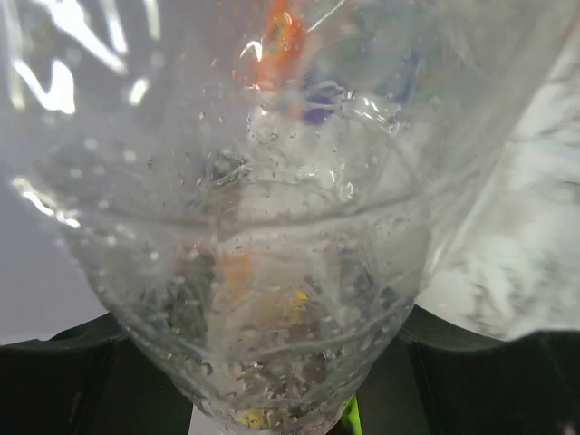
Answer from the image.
Input: Find the distance between the surface at (470, 308) and the surface at (561, 73). I need it in meters. No need to be exact. Tell me briefly.
Output: Around 0.19 m.
Input: Now determine: the surface at (554, 255) or the surface at (449, 166), which is farther from the camera? Tell me briefly.
Output: The more distant is the surface at (449, 166).
Input: Find the distance between the surface at (554, 255) and the surface at (473, 91). I need it in meters. No need to be exact. Tell me briefly.
Output: About 0.26 m.
Input: From where this photo was taken, how far away is the surface at (561, 73), in meters? No need to be exact. Tell me briefly.
Output: 0.26 m or so.
Input: What distance separates the surface at (485, 128) from the camera, in meters? No need to be exact. Tell me briefly.
Output: 0.43 m.
Input: From the camera's viewpoint, is the surface at (473, 91) closer in than the surface at (470, 308)? (Y/N)
Output: N.
Input: Estimate depth: the surface at (519, 64). I need it in meters. No need to be exact. Tell me briefly.
Output: About 0.39 m.
